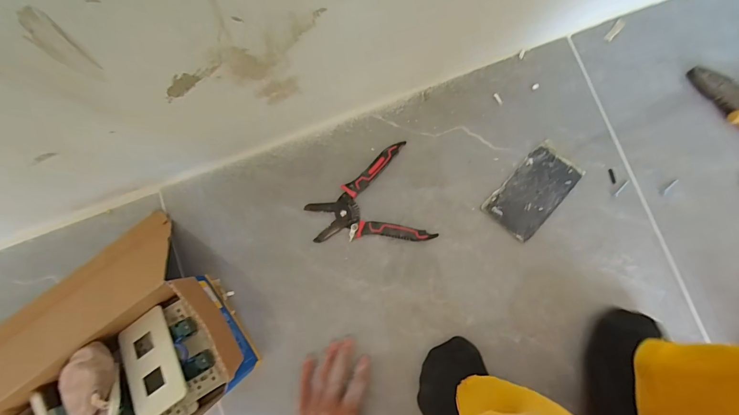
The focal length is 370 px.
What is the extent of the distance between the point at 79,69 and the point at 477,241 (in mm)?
432

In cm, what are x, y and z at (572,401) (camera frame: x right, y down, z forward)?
(24.5, 23.4, 44.8)

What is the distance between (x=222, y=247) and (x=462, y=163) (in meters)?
0.34

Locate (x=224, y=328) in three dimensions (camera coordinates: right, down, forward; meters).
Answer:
(-0.170, 0.142, 0.435)

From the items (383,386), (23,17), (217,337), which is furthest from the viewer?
(383,386)

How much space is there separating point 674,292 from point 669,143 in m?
0.19

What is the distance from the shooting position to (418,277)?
1.580ft

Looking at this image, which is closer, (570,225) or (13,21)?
(13,21)

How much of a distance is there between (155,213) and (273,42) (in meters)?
0.33

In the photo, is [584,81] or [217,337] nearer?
[217,337]

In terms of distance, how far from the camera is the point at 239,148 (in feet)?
1.83

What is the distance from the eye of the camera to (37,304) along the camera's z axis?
495 mm

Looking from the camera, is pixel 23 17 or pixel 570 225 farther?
pixel 570 225

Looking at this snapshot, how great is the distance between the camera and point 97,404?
1.324ft

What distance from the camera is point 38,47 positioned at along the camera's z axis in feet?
0.78

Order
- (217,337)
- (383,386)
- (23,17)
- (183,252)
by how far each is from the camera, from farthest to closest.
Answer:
(183,252) > (383,386) > (217,337) > (23,17)

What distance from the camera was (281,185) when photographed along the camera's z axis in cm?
50.6

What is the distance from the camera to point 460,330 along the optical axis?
468 mm

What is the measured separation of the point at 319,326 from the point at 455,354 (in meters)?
0.18

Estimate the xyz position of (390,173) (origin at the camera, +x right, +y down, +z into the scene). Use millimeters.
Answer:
(28, -45, 498)

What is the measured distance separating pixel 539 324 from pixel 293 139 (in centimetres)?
40.4

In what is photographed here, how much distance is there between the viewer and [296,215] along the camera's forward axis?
50.0 centimetres

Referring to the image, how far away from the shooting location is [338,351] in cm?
46.7
